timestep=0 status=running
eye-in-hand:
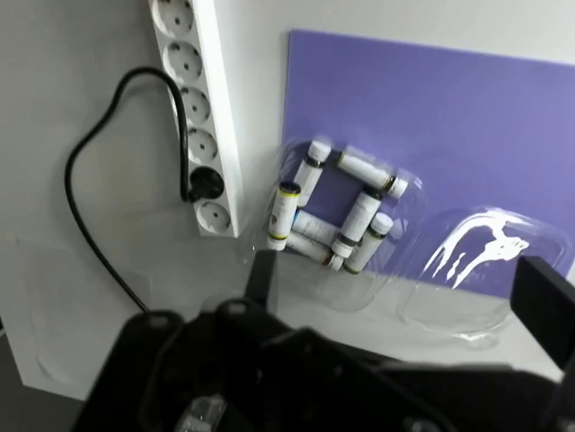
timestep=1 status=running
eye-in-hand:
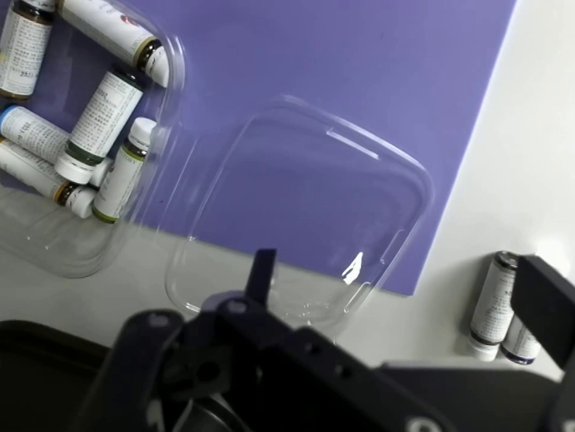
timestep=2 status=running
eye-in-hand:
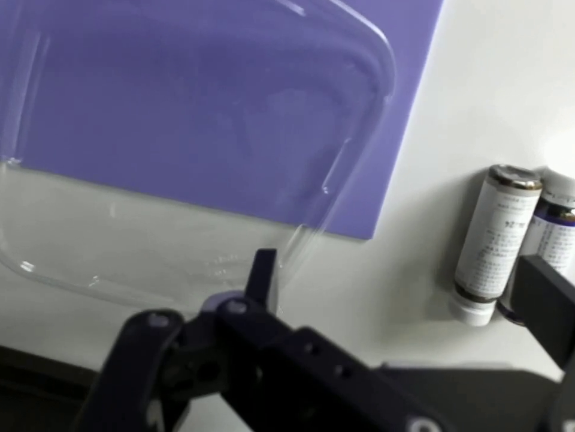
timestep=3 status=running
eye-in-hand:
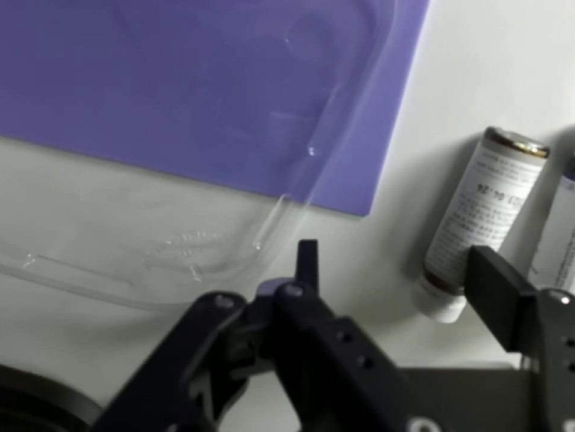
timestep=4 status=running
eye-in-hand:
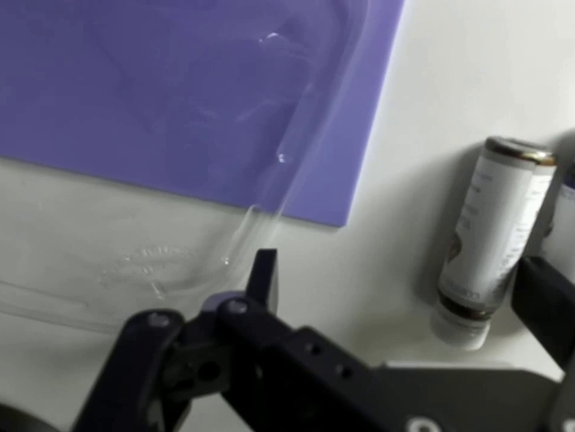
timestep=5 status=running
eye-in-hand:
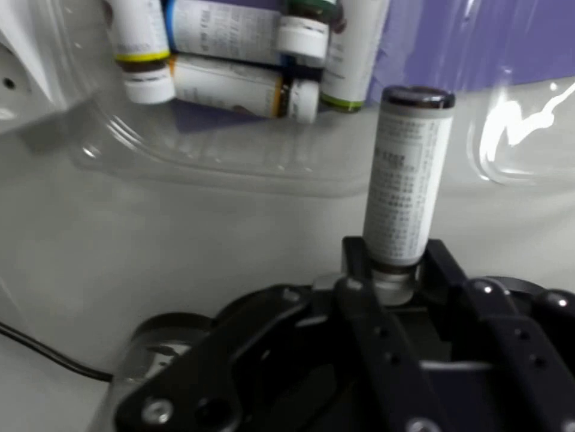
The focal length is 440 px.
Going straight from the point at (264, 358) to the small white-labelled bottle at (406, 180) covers 0.077 metres.
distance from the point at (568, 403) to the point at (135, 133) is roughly 0.250 metres
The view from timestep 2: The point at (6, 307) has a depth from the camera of 0.277 metres.
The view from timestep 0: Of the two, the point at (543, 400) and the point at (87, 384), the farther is the point at (87, 384).
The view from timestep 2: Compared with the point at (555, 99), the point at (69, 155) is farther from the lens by 0.042 metres.
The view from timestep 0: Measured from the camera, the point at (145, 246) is 0.598 metres away.
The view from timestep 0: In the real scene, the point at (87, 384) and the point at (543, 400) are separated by 0.840 metres, point to point.
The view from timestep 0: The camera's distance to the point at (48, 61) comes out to 0.508 metres.
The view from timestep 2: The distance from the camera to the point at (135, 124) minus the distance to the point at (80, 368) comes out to -0.076 metres.
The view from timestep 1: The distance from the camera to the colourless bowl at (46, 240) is 0.365 metres.
